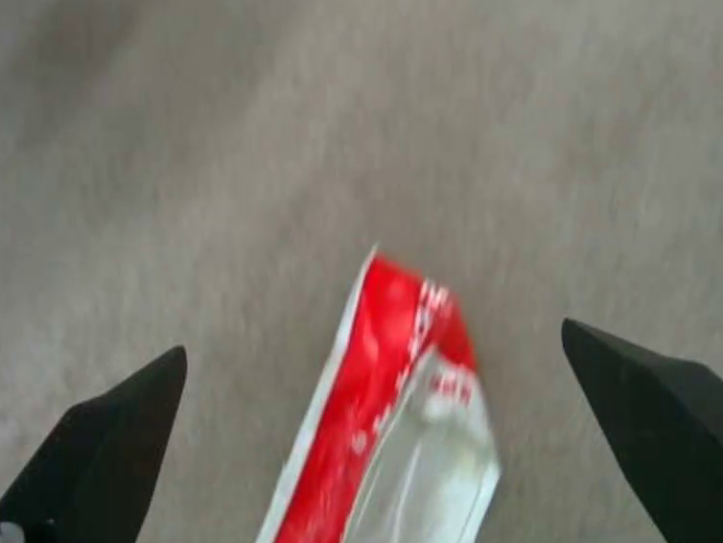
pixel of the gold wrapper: No gold wrapper in this image.
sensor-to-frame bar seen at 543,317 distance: Can't see any frame bar.
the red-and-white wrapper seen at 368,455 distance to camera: 22 cm.
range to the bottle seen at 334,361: Not in the image.
